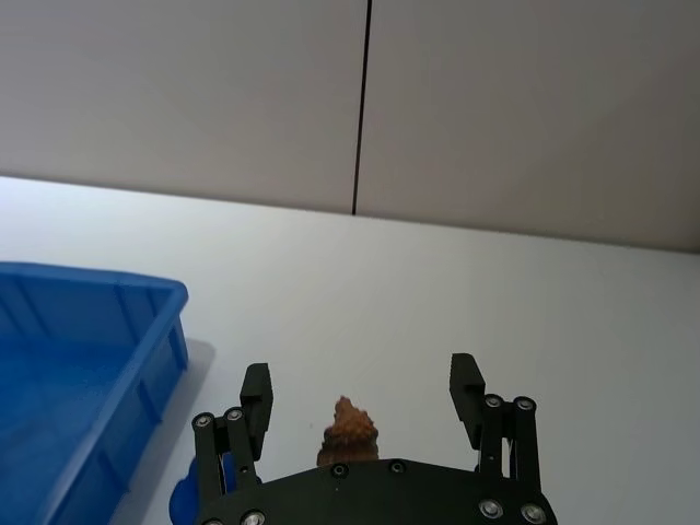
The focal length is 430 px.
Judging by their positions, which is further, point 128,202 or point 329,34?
point 128,202

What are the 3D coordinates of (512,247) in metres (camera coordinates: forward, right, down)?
(0.494, 0.189, -0.018)

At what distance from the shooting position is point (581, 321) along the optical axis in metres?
0.404

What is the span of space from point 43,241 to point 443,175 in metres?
0.442

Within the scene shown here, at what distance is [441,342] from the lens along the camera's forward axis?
0.374 m

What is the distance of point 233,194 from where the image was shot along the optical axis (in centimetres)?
54.0

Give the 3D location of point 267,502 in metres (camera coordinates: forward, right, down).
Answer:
(0.104, -0.020, 0.058)

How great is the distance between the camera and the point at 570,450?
0.298 meters

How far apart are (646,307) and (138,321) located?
18.36 inches

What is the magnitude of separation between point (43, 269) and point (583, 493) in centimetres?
40.2

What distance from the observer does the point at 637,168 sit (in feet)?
1.497

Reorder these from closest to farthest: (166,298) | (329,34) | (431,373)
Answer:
(166,298) → (431,373) → (329,34)

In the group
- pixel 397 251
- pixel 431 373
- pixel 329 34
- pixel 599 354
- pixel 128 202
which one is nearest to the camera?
pixel 431 373

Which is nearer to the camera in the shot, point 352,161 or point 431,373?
point 431,373

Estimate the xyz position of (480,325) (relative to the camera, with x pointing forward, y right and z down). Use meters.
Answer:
(0.392, 0.121, 0.057)

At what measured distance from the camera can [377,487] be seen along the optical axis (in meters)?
0.107

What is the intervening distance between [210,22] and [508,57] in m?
0.295

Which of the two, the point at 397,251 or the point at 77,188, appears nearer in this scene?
the point at 397,251

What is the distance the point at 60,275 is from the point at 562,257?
48.4cm

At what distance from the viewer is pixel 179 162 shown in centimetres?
52.2

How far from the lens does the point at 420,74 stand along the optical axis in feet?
1.417

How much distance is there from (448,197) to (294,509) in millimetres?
448

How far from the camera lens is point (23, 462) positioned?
0.271 meters
